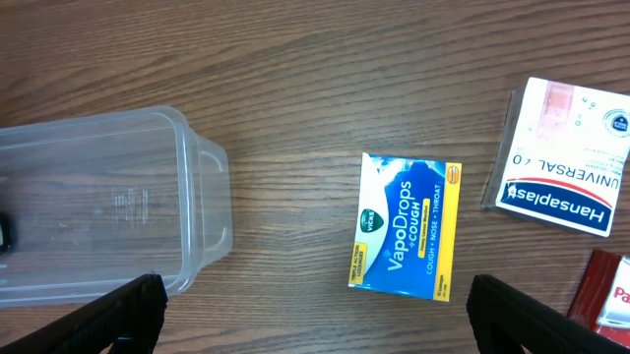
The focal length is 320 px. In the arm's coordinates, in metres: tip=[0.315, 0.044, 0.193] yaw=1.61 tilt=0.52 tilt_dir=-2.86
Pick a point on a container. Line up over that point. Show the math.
Container: at (116, 209)
Where the gripper would land: (343, 230)
Offset right in the image ≈ -0.238 m
Offset up in the image ≈ 0.017 m
Image right, in the arm's axes = (cos(yaw), sin(yaw)) = (cos(1.61), sin(1.61)) = (-0.039, 0.999)
Image up, in the arm's axes = (-sin(yaw), cos(yaw)) = (-0.999, -0.039)
Move = offset right × image right + offset up × image up = -0.238 × (-0.039, 0.999) + 0.017 × (-0.999, -0.039) = (-0.008, -0.238) m
New position = tip + move = (0.315, 0.044) + (-0.008, -0.238) = (0.307, -0.194) m
Distance to move = √((-0.008)² + (-0.238)²) = 0.238 m
Lined up before the move (within 0.02 m)? 0.238 ≥ 0.02, so no
